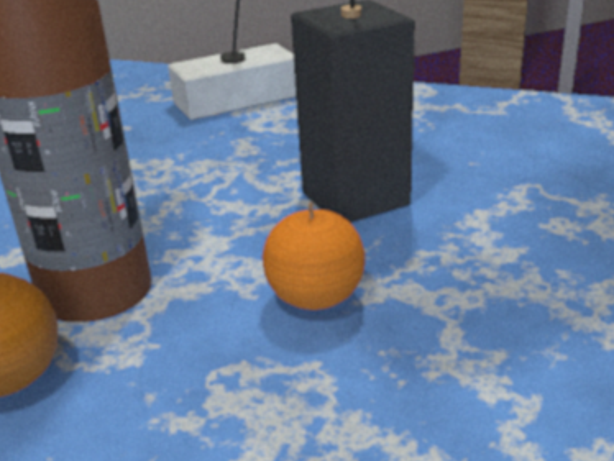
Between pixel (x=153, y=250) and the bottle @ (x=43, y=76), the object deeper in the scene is pixel (x=153, y=250).
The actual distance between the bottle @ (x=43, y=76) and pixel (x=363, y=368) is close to 24cm.
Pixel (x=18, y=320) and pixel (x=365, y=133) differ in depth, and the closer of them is pixel (x=18, y=320).
